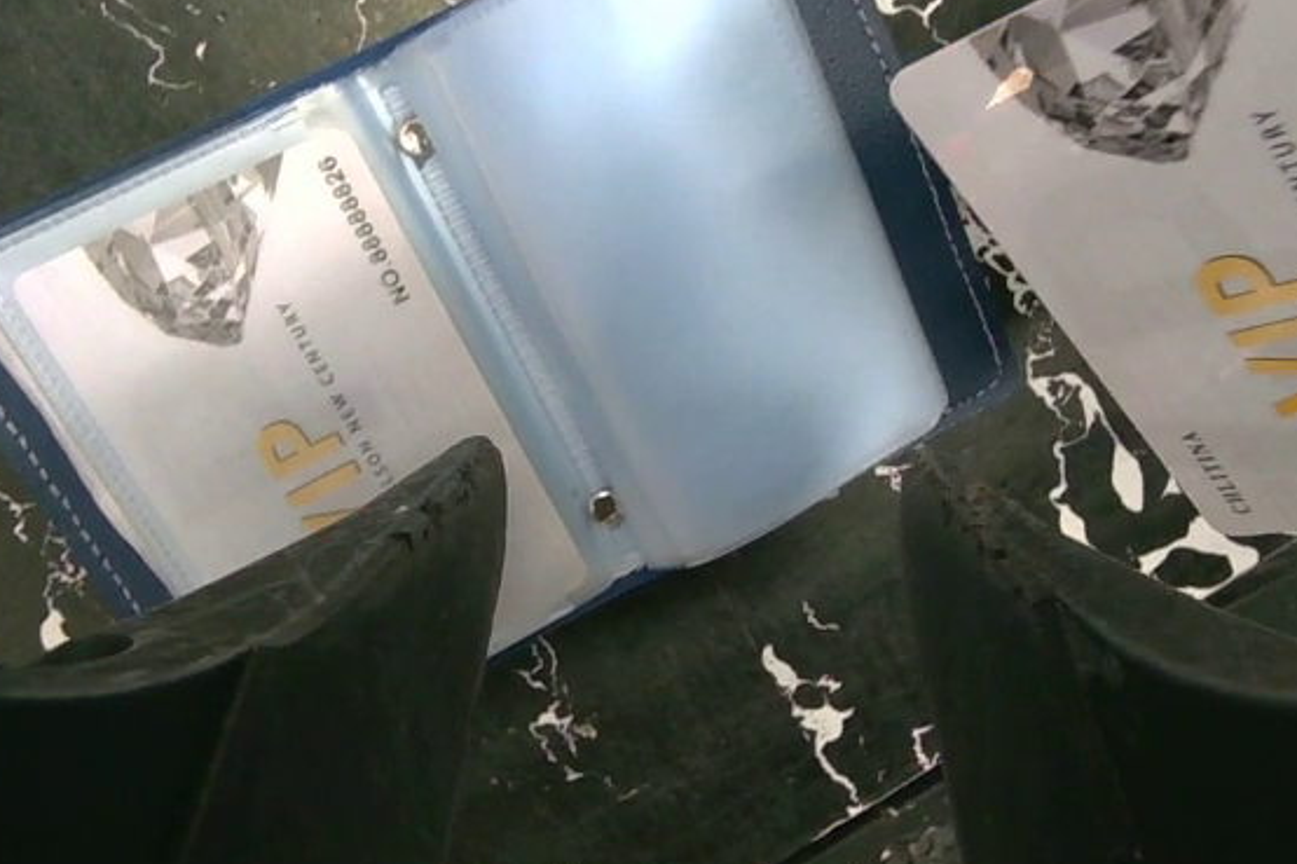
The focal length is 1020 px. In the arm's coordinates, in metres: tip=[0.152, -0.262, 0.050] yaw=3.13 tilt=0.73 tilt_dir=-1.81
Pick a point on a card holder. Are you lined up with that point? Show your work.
Card holder: pixel (654, 218)
Where the gripper would land if lowered vertically: (678, 437)
Error right in the picture: about -0.003 m
Error up in the picture: about 0.036 m
Picture right, in the arm's axes = (cos(yaw), sin(yaw)) = (cos(3.13), sin(3.13)) = (-1.000, 0.012)
Picture up, in the arm's axes = (-sin(yaw), cos(yaw)) = (-0.012, -1.000)
Move = error right * picture right + error up * picture up = -0.003 * (-1.000, 0.012) + 0.036 * (-0.012, -1.000) = (0.003, -0.036) m
New position = tip + move = (0.152, -0.262) + (0.003, -0.036) = (0.155, -0.298) m
Distance to move = sqrt(0.003^2 + (-0.036)^2) = 0.036 m
Lined up (within 0.02 m)? 0.036 >= 0.02, so no
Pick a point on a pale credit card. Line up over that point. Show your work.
Pale credit card: pixel (1239, 136)
Where the gripper would land if lowered vertically: (678, 437)
Error right in the picture: about 0.043 m
Error up in the picture: about 0.048 m
Picture right, in the arm's axes = (cos(yaw), sin(yaw)) = (cos(3.13), sin(3.13)) = (-1.000, 0.012)
Picture up, in the arm's axes = (-sin(yaw), cos(yaw)) = (-0.012, -1.000)
Move = error right * picture right + error up * picture up = 0.043 * (-1.000, 0.012) + 0.048 * (-0.012, -1.000) = (-0.044, -0.047) m
New position = tip + move = (0.152, -0.262) + (-0.044, -0.047) = (0.108, -0.309) m
Distance to move = sqrt((-0.044)^2 + (-0.047)^2) = 0.064 m
Lined up before moving (within 0.02 m)? 0.064 >= 0.02, so no
